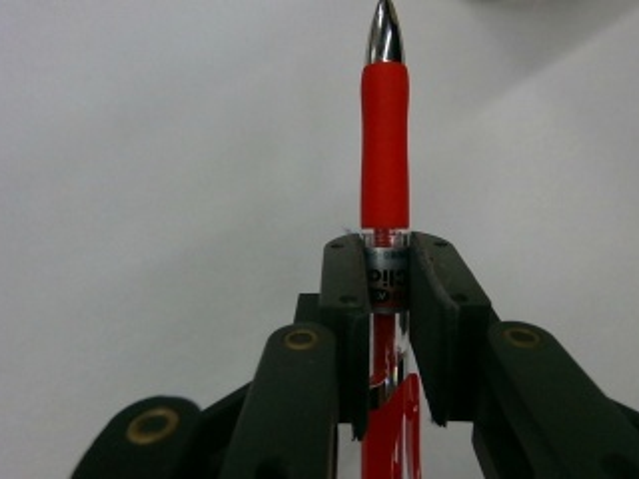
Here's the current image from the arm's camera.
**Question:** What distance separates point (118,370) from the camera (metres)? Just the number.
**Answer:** 0.154

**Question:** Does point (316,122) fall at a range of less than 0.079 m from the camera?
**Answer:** No.

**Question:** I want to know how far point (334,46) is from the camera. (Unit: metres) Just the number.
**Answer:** 0.179

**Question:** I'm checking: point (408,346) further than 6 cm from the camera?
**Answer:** Yes.

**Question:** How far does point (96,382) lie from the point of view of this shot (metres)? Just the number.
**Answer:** 0.153

